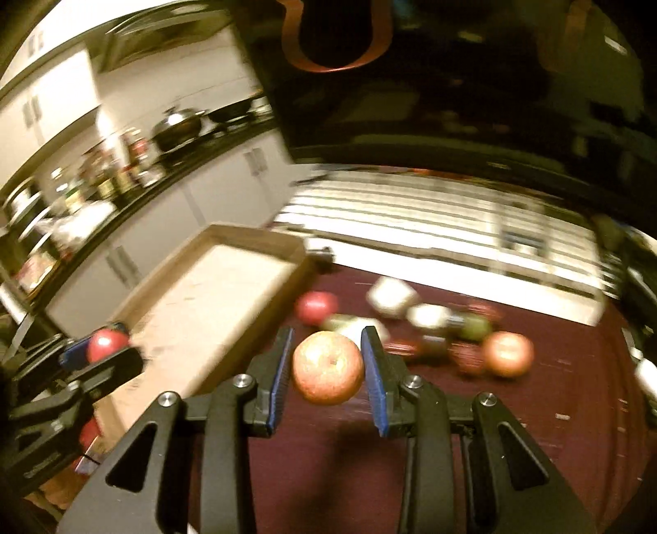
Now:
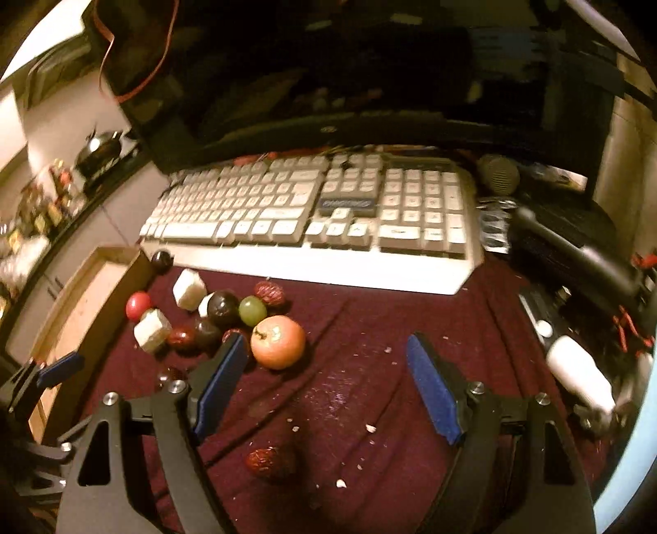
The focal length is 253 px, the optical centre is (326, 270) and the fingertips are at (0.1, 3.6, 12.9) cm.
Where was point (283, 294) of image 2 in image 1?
[498, 314]
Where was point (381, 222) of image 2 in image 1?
[554, 263]
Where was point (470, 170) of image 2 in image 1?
[592, 226]
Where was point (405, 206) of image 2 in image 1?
[566, 252]
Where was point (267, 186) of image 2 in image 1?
[442, 205]
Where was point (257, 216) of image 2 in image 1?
[448, 234]
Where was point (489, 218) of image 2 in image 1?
[605, 269]
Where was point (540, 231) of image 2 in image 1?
[641, 287]
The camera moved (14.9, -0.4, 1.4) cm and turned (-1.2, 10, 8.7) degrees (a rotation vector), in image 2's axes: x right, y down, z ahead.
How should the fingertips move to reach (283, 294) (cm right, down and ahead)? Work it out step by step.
Same point in image 1: (498, 314)
Lens distortion: too large to triangulate
Estimated depth ≈ 19.0 cm
Right of the camera = (x - centre x) × depth / focal length = (283 - 326) × 19.0 / 253 = -3.2 cm
Down from the camera = (y - centre y) × depth / focal length = (294 - 270) × 19.0 / 253 = 1.8 cm
From the fingertips = (right, down, depth) - fingertips = (-3.2, 1.8, 19.0) - (0.1, 3.6, 12.9) = (-3.3, -1.8, 6.1) cm
Between the fingers? no
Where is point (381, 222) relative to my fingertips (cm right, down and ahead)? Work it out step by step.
Same point in image 1: (554, 263)
Lens distortion: too large to triangulate
Estimated depth ≈ 20.3 cm
Right of the camera ≈ 4.6 cm
Down from the camera ≈ -4.0 cm
From the fingertips = (right, down, depth) - fingertips = (4.6, -4.0, 20.3) - (0.1, 3.6, 12.9) = (4.5, -7.6, 7.4) cm
Between the fingers? no
